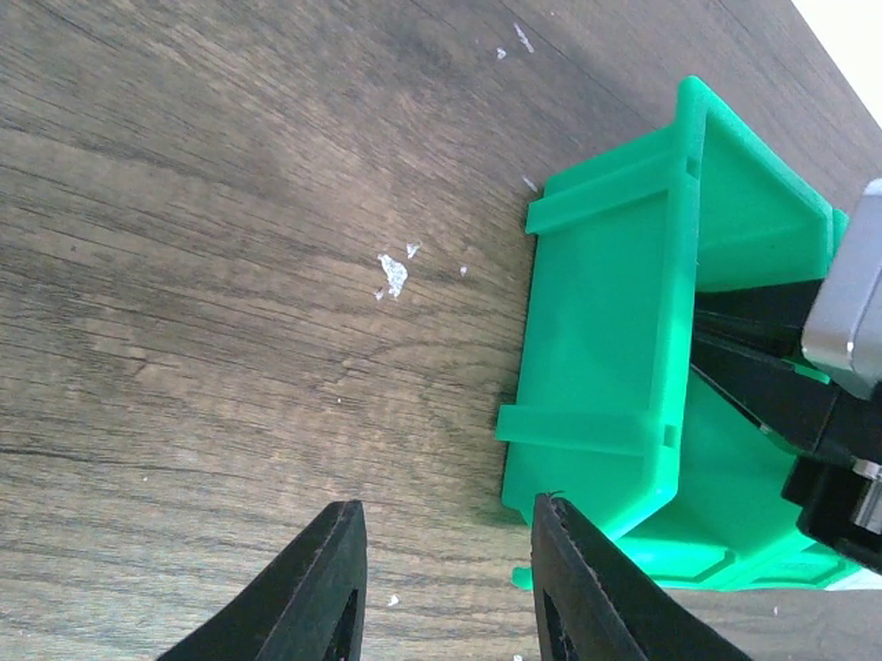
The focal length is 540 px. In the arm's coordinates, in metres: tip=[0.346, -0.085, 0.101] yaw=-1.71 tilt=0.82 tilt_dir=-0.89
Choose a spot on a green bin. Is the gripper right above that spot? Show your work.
Green bin: at (691, 210)
Going straight down, the gripper lands at: (278, 478)
Gap right in the picture ~ 0.104 m
Gap up in the picture ~ 0.084 m
Picture right, in the arm's axes = (cos(yaw), sin(yaw)) = (cos(-1.71), sin(-1.71)) = (-0.139, -0.990)
Picture up, in the arm's axes = (-sin(yaw), cos(yaw)) = (0.990, -0.139)
Move = gap right * picture right + gap up * picture up = 0.104 * (-0.139, -0.990) + 0.084 * (0.990, -0.139) = (0.069, -0.115) m
Target = tip + move = (0.346, -0.085) + (0.069, -0.115) = (0.415, -0.200) m
Length of the move = sqrt(0.069**2 + (-0.115)**2) = 0.134 m
Lined up (within 0.02 m)? 0.134 >= 0.02, so no
